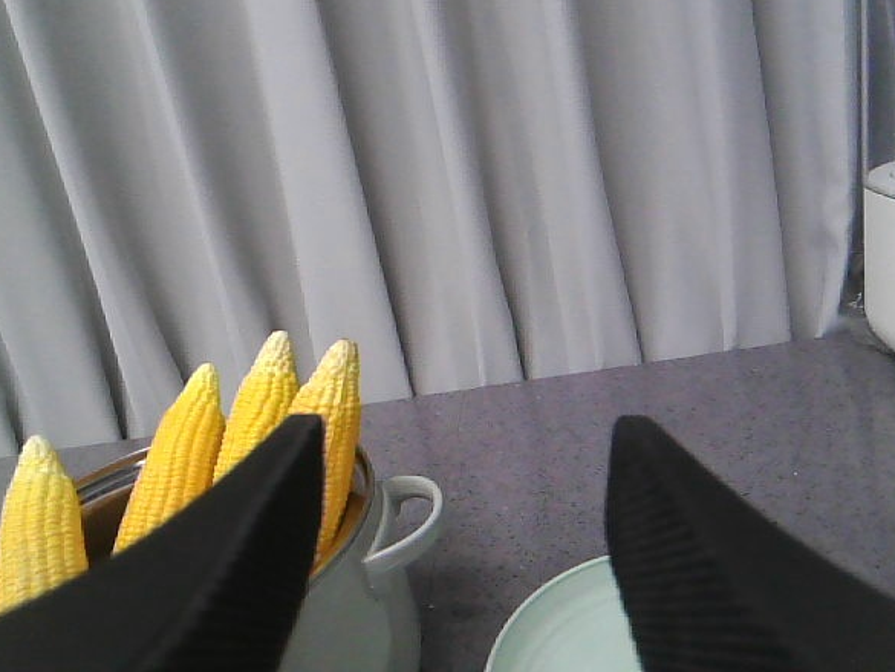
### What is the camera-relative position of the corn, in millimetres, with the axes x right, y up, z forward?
(-235, -148, 417)

